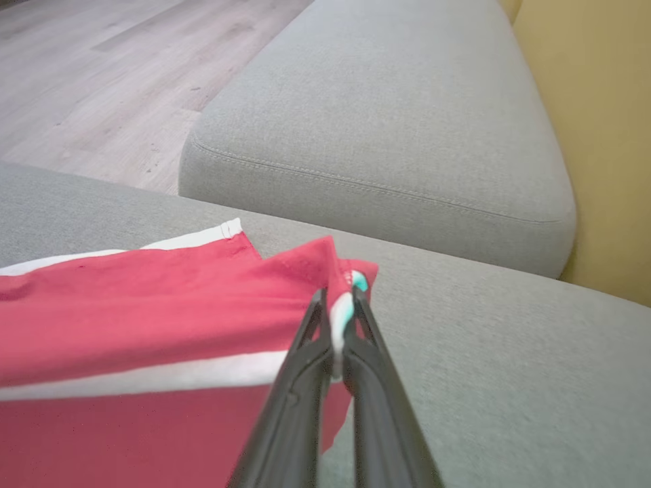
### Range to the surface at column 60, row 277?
About 22.5 cm.

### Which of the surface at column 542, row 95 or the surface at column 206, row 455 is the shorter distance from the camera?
The surface at column 206, row 455.

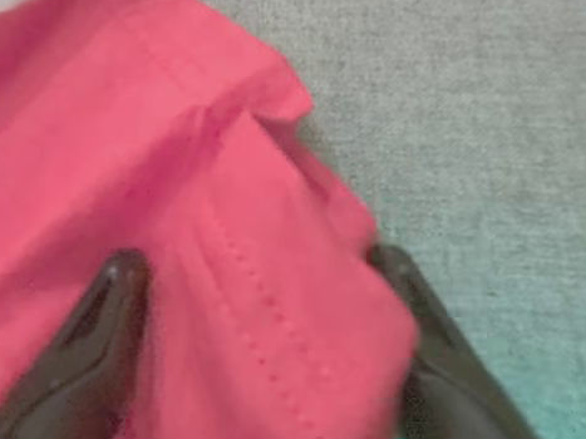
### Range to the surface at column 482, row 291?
About 10.1 cm.

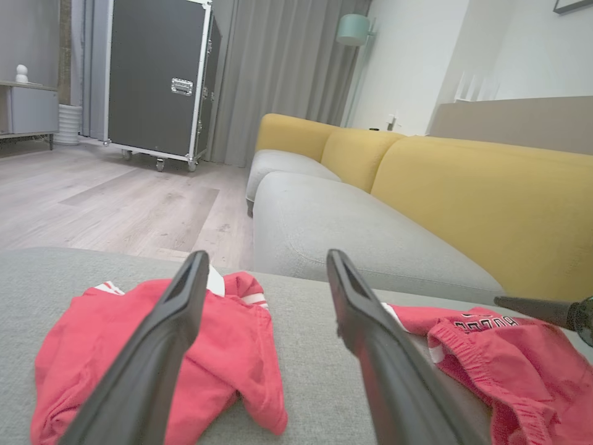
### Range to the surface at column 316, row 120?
About 359.0 cm.

